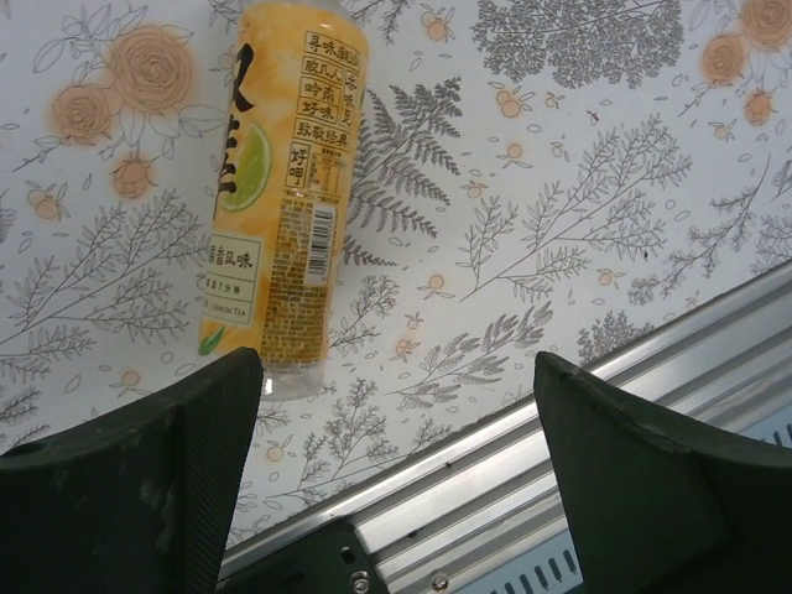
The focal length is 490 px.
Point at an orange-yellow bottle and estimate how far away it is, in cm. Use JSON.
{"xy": [286, 186], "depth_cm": 20.5}
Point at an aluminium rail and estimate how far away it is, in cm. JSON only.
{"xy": [667, 373], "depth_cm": 31.2}
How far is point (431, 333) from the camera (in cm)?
28.5
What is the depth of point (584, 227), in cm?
29.3
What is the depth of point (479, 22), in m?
0.272
